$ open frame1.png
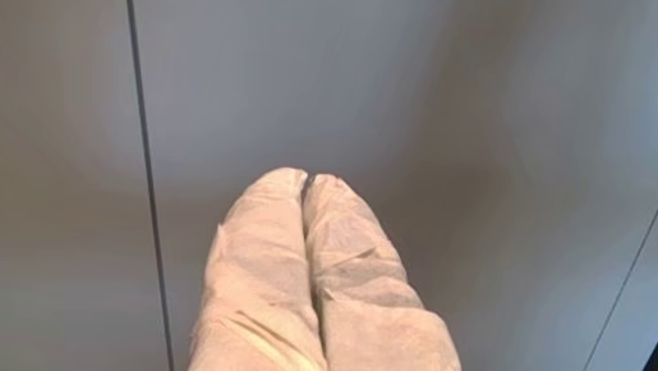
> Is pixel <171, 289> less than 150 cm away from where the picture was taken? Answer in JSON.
{"estimate": true}
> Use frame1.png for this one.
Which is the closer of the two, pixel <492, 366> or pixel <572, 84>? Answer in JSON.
{"estimate": "pixel <572, 84>"}
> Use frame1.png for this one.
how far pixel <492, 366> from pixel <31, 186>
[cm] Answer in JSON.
{"estimate_cm": 54.3}
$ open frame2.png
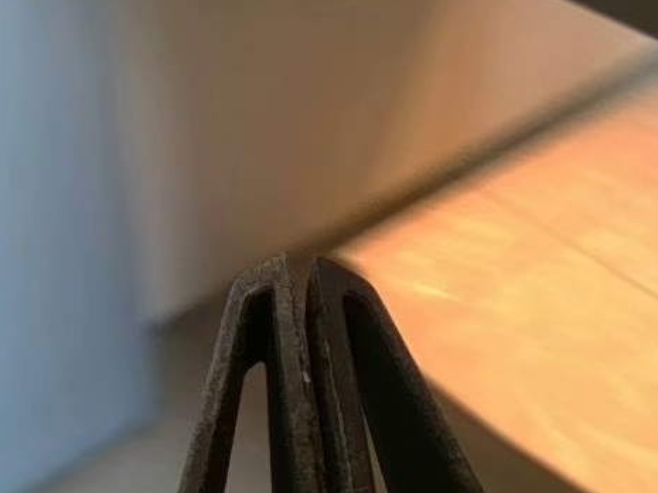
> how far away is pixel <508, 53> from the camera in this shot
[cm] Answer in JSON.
{"estimate_cm": 154.5}
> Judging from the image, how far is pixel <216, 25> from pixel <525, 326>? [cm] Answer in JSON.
{"estimate_cm": 62.0}
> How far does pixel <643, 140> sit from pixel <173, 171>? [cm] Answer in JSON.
{"estimate_cm": 91.5}
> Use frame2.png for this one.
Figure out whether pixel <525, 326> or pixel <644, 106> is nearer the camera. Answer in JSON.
{"estimate": "pixel <525, 326>"}
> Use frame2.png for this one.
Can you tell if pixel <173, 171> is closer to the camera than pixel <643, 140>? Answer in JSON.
{"estimate": true}
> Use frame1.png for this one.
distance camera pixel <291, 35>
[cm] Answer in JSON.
{"estimate_cm": 63.8}
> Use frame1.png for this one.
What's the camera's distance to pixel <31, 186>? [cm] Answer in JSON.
{"estimate_cm": 70.8}
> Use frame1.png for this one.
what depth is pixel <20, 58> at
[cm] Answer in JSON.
{"estimate_cm": 62.1}
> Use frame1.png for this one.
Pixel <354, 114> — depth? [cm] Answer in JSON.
{"estimate_cm": 69.4}
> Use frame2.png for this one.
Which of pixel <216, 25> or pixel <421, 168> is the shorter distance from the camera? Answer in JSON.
{"estimate": "pixel <216, 25>"}
